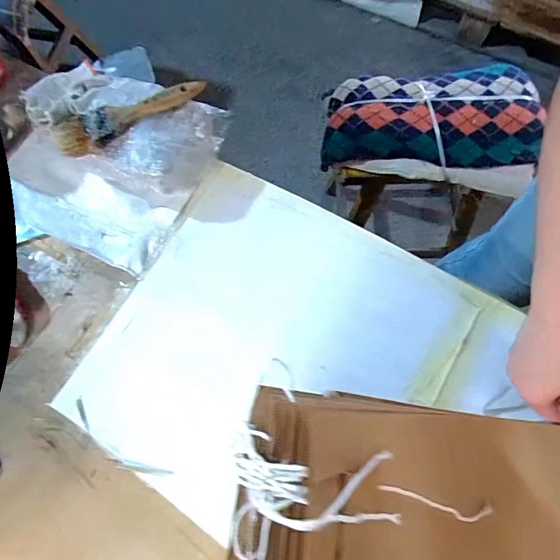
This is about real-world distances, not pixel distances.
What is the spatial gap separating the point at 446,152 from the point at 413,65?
0.796 metres

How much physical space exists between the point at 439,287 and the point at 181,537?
38.8 cm

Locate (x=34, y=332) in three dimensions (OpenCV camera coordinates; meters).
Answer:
(-0.288, 0.062, 0.483)

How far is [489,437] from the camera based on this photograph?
1.223 feet

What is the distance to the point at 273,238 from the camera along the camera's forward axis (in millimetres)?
503

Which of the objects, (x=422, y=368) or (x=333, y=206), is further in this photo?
(x=333, y=206)

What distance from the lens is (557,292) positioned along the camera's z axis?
31.3cm

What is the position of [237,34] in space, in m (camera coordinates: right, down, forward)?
(-0.144, -0.827, 1.384)

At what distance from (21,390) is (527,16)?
1.460 m

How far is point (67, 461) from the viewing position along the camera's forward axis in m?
0.440

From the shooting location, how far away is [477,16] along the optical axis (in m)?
1.234

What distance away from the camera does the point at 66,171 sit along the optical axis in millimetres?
527

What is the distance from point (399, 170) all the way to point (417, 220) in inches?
18.36

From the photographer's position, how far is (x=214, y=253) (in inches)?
19.62

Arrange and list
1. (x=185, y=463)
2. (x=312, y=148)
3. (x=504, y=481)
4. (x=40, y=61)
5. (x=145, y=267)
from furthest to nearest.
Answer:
(x=312, y=148), (x=40, y=61), (x=145, y=267), (x=185, y=463), (x=504, y=481)

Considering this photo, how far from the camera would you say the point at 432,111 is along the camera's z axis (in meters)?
0.736

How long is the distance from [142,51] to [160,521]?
0.597 metres

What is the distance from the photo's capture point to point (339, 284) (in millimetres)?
482

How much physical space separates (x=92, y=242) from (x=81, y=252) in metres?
0.018

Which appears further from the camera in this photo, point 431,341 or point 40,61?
point 40,61

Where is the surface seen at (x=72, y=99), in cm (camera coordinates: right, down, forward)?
(-25.7, -22.4, 50.8)

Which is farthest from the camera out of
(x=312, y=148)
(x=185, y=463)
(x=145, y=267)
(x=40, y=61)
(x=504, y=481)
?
(x=312, y=148)

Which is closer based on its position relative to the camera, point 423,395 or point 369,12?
point 423,395
